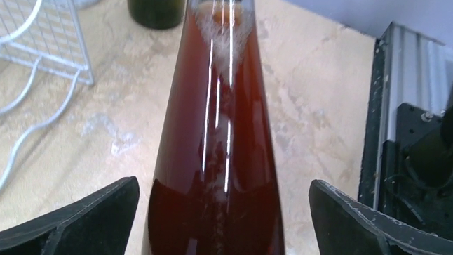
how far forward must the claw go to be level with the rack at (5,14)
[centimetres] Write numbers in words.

twenty-seven centimetres

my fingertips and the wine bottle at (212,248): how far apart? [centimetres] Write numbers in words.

four centimetres

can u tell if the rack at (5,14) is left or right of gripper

left

